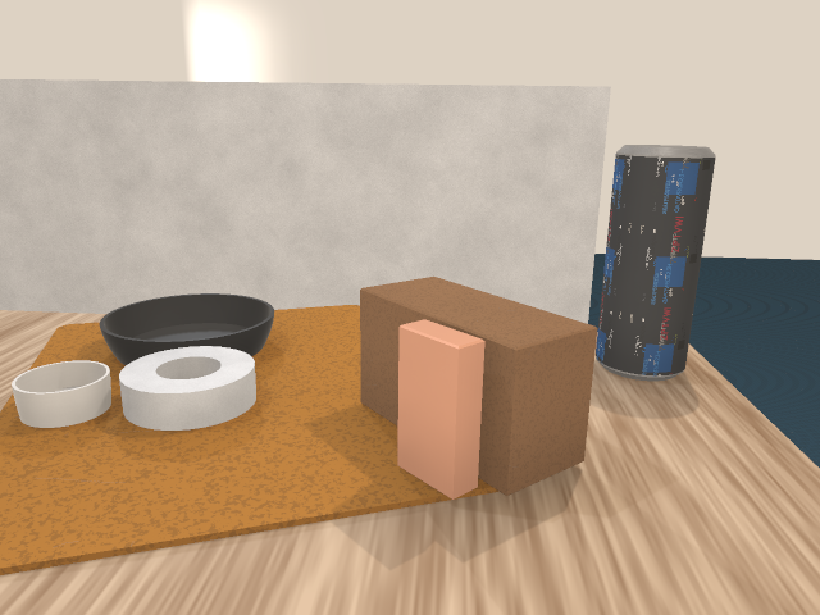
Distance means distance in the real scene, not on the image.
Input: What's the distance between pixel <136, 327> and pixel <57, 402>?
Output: 13 cm
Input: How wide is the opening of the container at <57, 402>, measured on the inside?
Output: 4 cm
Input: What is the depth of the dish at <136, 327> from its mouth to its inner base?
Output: 2 cm
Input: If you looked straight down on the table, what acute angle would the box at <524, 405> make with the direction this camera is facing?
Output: 37 degrees
